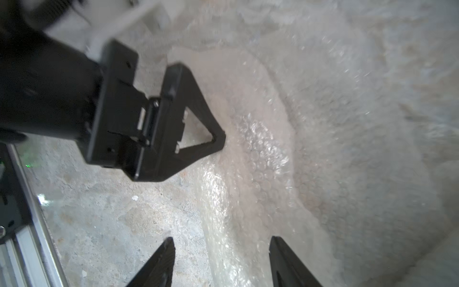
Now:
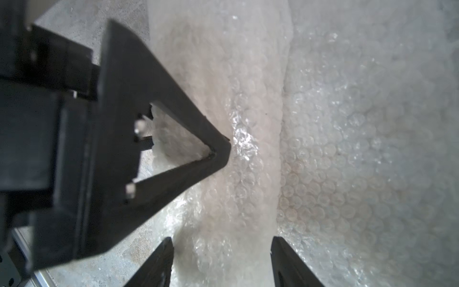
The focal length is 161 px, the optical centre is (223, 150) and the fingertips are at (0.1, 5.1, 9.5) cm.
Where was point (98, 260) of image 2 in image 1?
[95, 220]
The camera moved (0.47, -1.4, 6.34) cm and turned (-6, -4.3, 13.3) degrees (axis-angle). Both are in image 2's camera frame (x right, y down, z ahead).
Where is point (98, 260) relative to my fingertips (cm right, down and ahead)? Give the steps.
Same point in image 1: (95, 220)
Lens distortion: small
Corrected for the turn = (95, 220) rotated by (6, 4.3, -13.3) degrees = (134, 221)
Shift in y = 221 - 260 = -39 px
Pixels from centre = 221 - 150 = 71 px
Depth = (focal length * move down - pixels from centre * move ahead) / shift = (161 * (-1.4) - 71 * 6.34) / (-39) = (-225.4 - 450.14) / (-39) = -675.54 / (-39) = 17.3 cm
Right of the camera ~ -13.5 cm
Down from the camera ~ 11.1 cm
From the fingertips = (right, down, depth) - fingertips = (-13.5, 11.1, 17.3) - (0.1, 5.1, 9.5) = (-13.6, 6.0, 7.8) cm
Would the fingertips close on that exact spot? no
